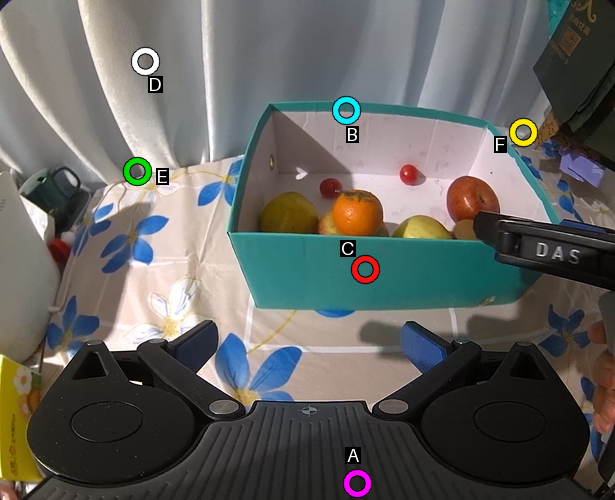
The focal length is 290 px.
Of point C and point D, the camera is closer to point C.
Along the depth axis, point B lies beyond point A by 27 centimetres.
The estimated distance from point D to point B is 26 centimetres.
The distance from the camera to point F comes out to 43 centimetres.
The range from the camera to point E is 41 centimetres.
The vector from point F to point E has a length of 74 centimetres.
